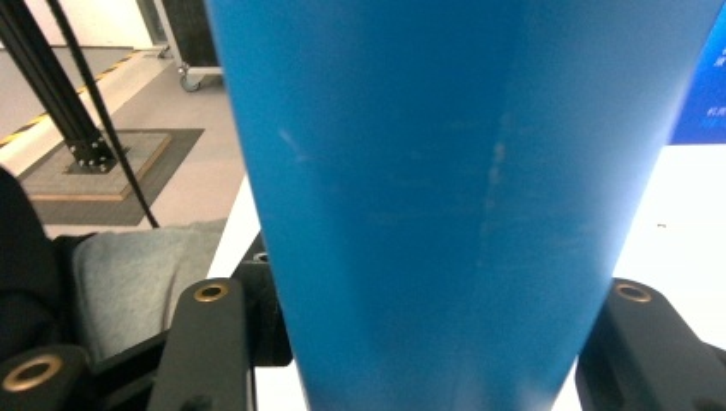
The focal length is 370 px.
How far does the blue wall near x=463, y=197 sit from the point at x=658, y=326? 51 millimetres.
How far does the point at x=100, y=256 sit from the point at x=677, y=274? 402 millimetres.
How far does the point at x=76, y=273 sit from the point at x=124, y=129? 1523 millimetres.
How far does the point at x=279, y=345 sit from the point at x=168, y=175? 1394 millimetres.
How much farther off is the point at x=677, y=274 than the blue wall near x=463, y=197? 146 millimetres.
What's the depth to the point at x=658, y=326? 64 millimetres.
Is the point at x=100, y=256 set back farther from the camera than the point at x=279, y=345? Yes.
